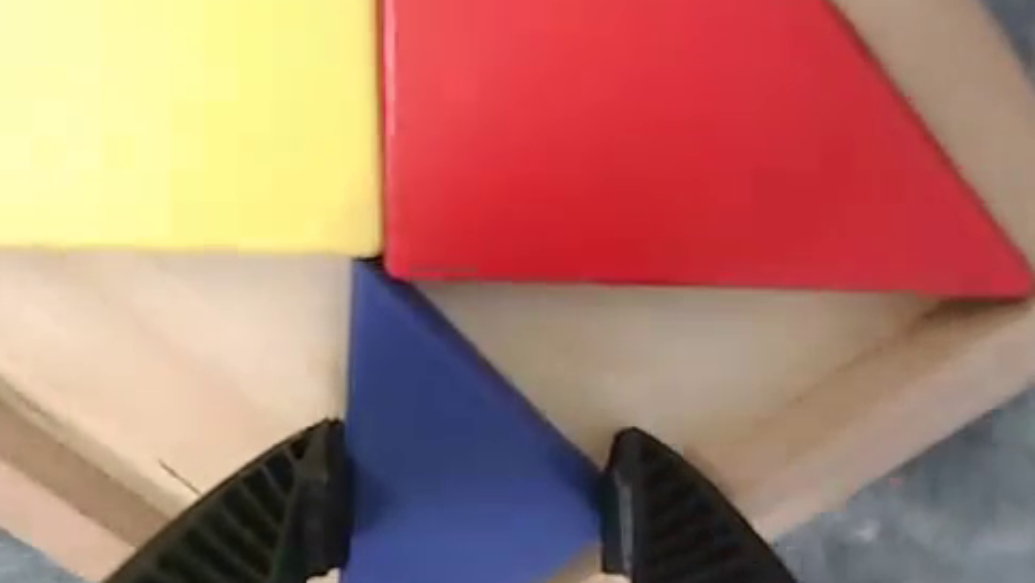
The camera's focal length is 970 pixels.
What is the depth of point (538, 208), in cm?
10.5
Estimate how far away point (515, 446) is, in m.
0.116
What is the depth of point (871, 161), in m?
0.102
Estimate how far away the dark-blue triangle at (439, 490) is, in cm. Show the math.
True size ≈ 3.0 cm
Edge pixels: (354, 487), (594, 497)
Apparent size = √((594 − 354)² + (497 − 487)²) = 240 px
Depth = focal length × true size / apparent size = 970 × 3.0 / 240 = 12.1 cm
